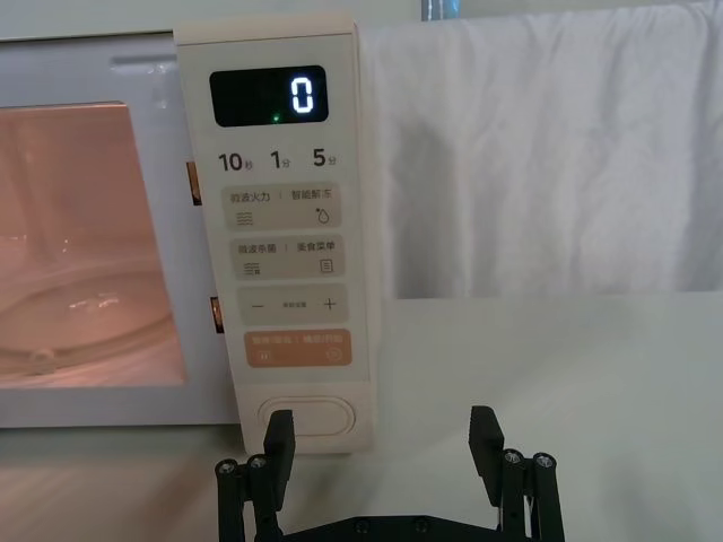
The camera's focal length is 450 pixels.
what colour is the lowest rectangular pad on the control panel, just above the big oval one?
orange

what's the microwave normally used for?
heating food

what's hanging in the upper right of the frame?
a white cloth

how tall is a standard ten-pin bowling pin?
A standard ten-pin bowling pin is about 38 cm (15 inches) tall.

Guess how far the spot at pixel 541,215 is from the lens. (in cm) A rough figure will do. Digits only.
56

